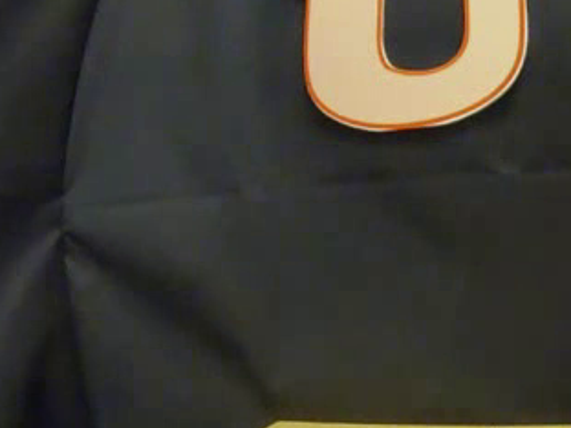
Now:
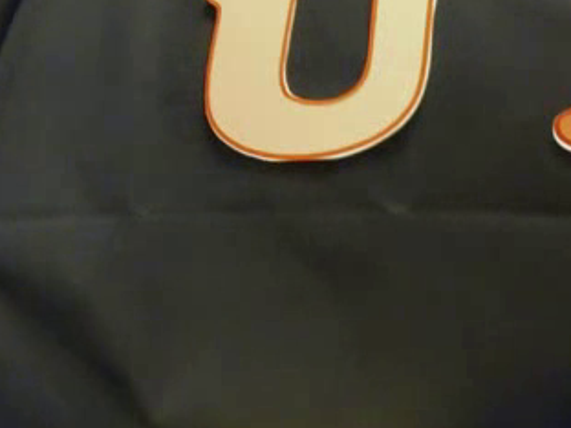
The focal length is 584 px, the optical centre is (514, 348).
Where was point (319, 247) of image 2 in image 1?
[434, 214]
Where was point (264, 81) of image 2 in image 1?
[363, 56]
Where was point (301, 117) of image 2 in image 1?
[405, 88]
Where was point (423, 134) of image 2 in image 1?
[527, 98]
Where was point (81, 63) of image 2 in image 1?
[171, 51]
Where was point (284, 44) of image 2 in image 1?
[378, 20]
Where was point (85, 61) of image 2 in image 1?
[174, 49]
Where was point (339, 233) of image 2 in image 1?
[453, 198]
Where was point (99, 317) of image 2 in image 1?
[213, 293]
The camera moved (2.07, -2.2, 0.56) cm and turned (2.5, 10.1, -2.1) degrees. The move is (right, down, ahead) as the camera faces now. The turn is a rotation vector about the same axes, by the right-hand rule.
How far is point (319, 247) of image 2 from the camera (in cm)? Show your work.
Match in image 1: (434, 214)
Lens distortion: too large to triangulate
Depth ≈ 61.1 cm
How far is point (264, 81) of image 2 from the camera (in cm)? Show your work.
Match in image 1: (363, 56)
Lens distortion: too large to triangulate
Depth ≈ 55.3 cm
